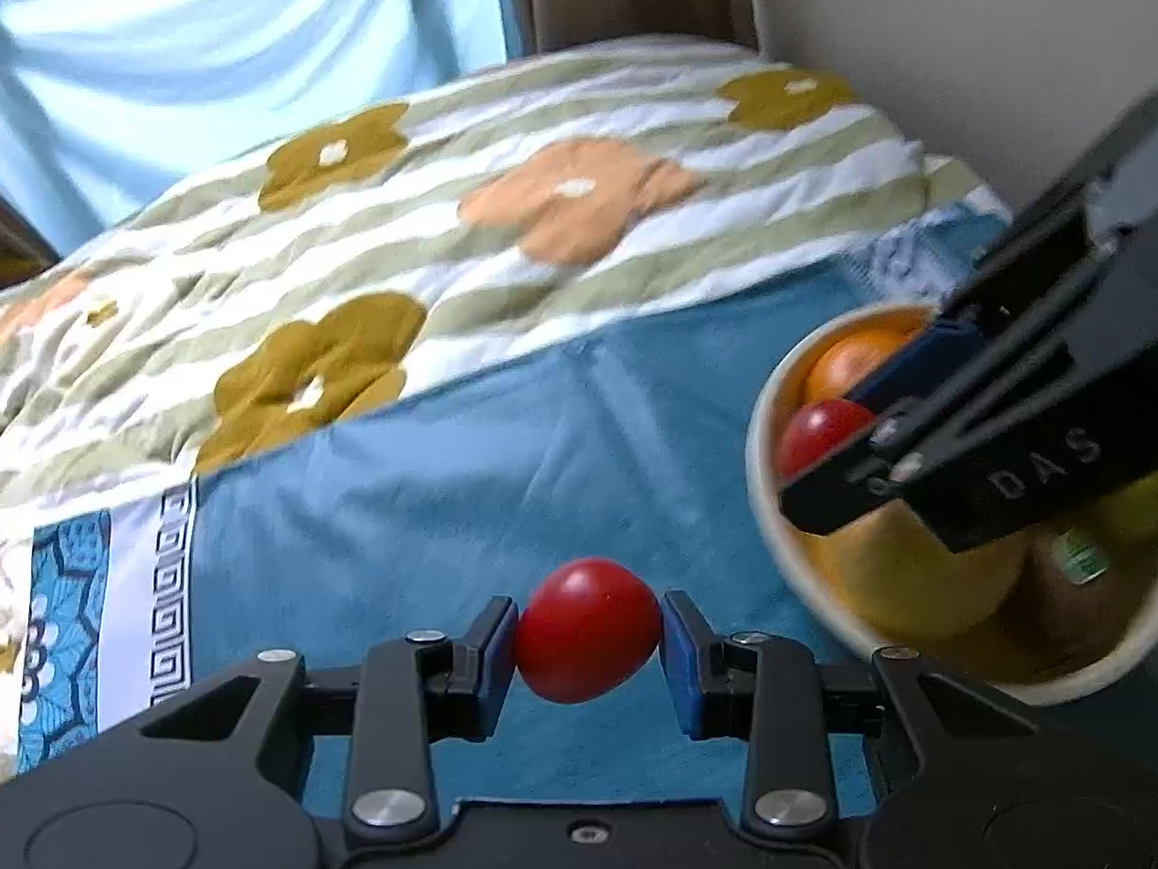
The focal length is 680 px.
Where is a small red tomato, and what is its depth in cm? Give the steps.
Location: (589, 625)
Edge pixels: (529, 686), (637, 579)
Span in the image = √((637 − 529)² + (686 − 579)²) = 152 px
Real span ≈ 3.3 cm
Distance from the camera = focal length × real span / span in the image = 680 × 3.3 / 152 = 14.8 cm
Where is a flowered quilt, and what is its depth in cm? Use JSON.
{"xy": [416, 242], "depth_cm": 77.6}
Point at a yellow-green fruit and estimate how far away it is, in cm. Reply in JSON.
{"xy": [899, 576], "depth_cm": 19.7}
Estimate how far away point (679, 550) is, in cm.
27.7
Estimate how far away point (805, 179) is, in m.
0.759
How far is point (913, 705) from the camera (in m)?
0.080
